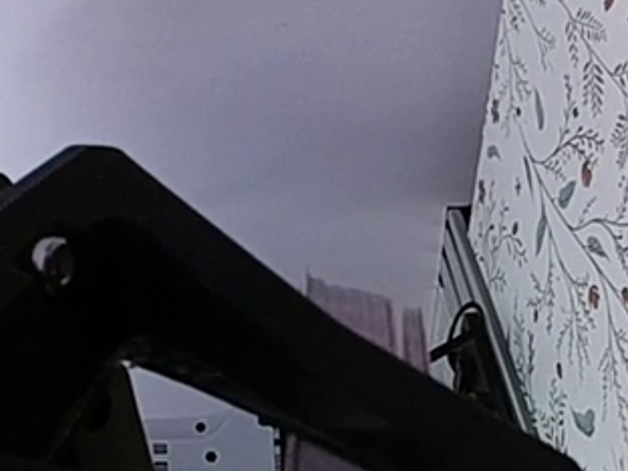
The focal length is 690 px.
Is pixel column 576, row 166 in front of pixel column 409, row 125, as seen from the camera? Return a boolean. True
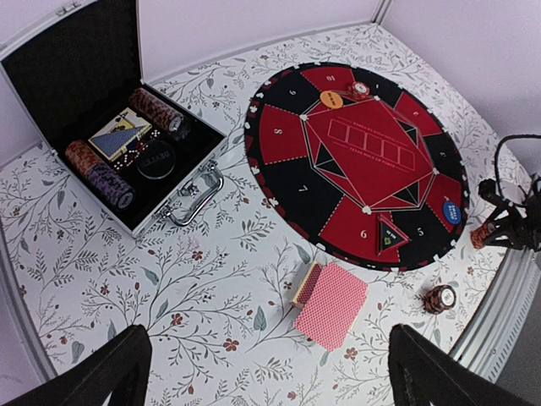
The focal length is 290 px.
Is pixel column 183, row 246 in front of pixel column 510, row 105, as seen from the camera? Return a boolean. True
